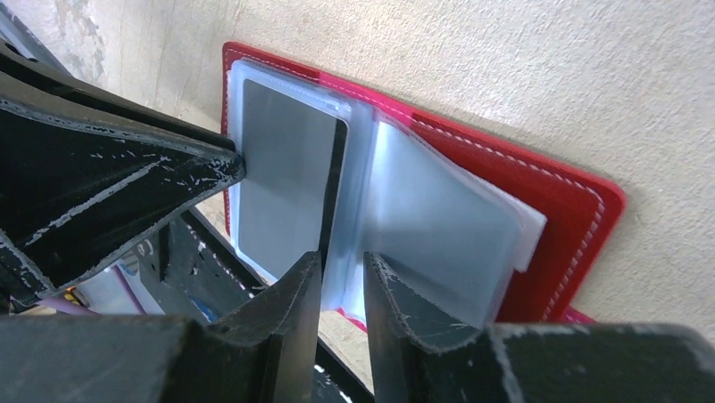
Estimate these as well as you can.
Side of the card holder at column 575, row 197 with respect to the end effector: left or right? right
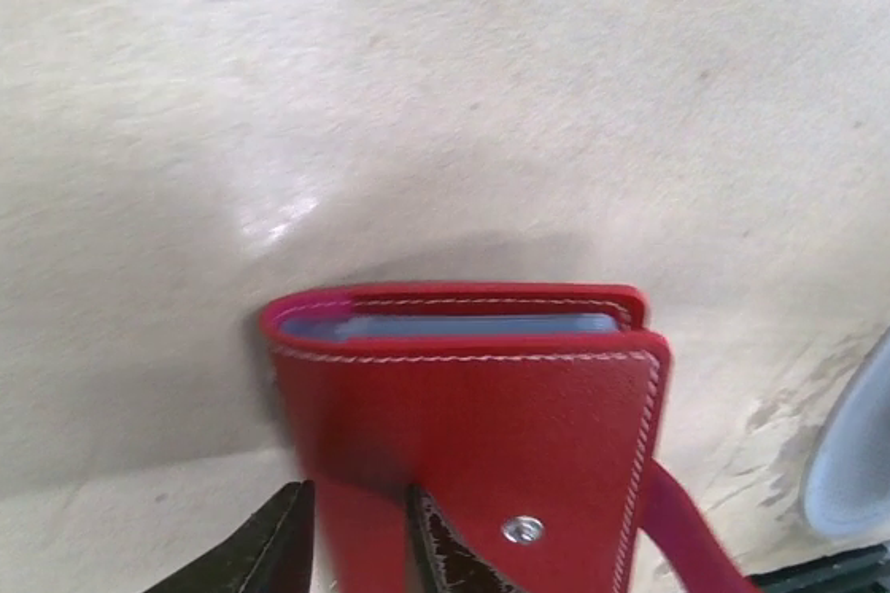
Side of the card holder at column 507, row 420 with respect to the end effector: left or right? right
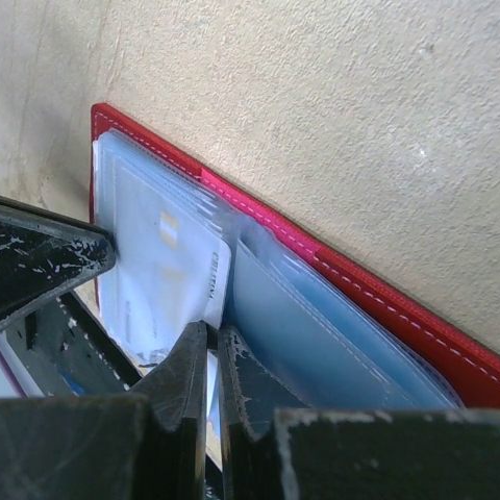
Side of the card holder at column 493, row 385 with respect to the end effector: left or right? right
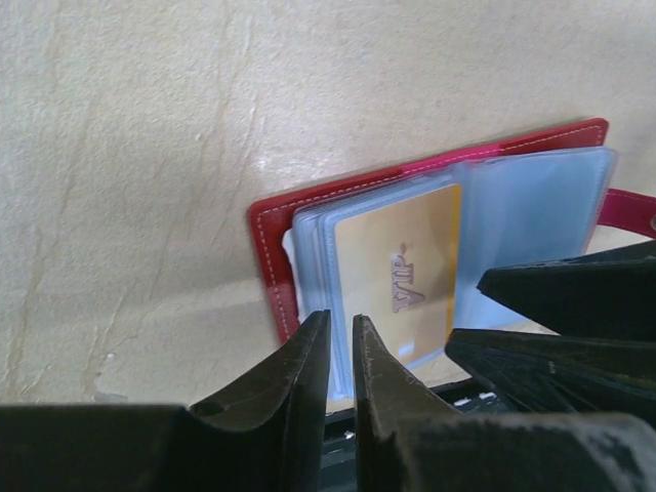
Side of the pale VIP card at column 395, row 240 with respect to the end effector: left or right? right
